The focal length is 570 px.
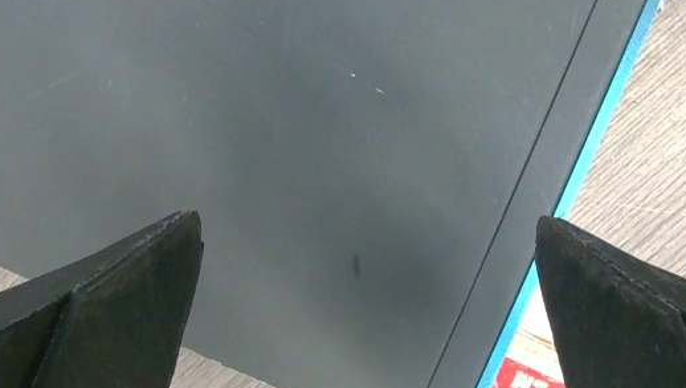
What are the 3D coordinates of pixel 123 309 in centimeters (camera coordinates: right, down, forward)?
(-4.0, 2.1, 10.9)

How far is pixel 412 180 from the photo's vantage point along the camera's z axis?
0.19 m

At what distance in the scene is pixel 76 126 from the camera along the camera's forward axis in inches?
8.01

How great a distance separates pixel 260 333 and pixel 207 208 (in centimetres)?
4.7

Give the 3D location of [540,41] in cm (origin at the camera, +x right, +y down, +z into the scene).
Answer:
(6.7, -5.1, 18.6)

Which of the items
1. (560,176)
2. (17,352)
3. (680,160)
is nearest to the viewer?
(17,352)

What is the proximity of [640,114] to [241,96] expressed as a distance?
160mm

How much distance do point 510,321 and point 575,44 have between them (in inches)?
3.80

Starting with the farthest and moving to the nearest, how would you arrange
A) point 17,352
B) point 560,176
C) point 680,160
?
point 680,160 → point 560,176 → point 17,352

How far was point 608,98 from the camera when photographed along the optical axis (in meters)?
0.19

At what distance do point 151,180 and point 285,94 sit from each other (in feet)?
0.18

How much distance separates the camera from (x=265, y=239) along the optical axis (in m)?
0.20

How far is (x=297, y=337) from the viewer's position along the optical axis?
204mm

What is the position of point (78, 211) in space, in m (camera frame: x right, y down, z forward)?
(-0.092, 0.006, 0.206)

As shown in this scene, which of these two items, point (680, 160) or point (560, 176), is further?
point (680, 160)

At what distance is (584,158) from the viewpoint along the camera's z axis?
18.9cm

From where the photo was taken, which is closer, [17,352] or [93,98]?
[17,352]

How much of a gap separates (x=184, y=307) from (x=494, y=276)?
0.10 metres

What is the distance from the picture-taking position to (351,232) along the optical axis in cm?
19.8

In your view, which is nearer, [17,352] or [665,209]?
[17,352]

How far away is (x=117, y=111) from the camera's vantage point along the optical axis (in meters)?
0.20

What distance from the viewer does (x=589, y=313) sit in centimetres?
11.2

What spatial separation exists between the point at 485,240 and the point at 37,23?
173 mm
